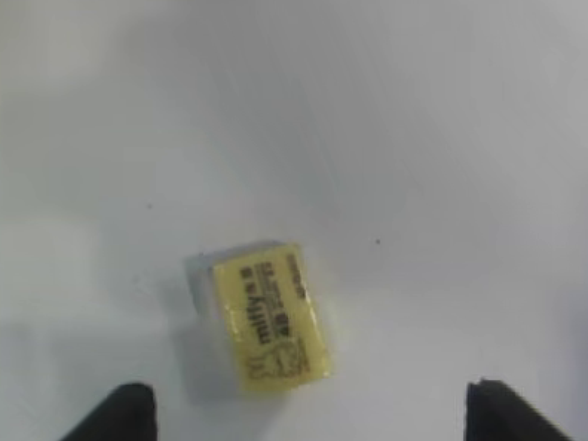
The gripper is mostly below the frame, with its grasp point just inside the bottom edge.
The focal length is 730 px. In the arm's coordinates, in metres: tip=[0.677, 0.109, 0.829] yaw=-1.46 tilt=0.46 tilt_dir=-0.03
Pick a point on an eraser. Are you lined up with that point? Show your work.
Eraser: pixel (263, 321)
Going straight down, the gripper lands at: (292, 393)
Error right in the picture ~ -0.007 m
Error up in the picture ~ 0.018 m
Picture right, in the arm's axes = (cos(yaw), sin(yaw)) = (cos(-1.46), sin(-1.46)) = (0.111, -0.994)
Picture up, in the arm's axes = (-sin(yaw), cos(yaw)) = (0.994, 0.111)
Move = error right * picture right + error up * picture up = -0.007 * (0.111, -0.994) + 0.018 * (0.994, 0.111) = (0.017, 0.009) m
Target = tip + move = (0.677, 0.109) + (0.017, 0.009) = (0.694, 0.118) m
Length of the move = sqrt(0.017**2 + 0.009**2) = 0.019 m
Lined up (within 0.02 m)? 0.019 < 0.02, so yes
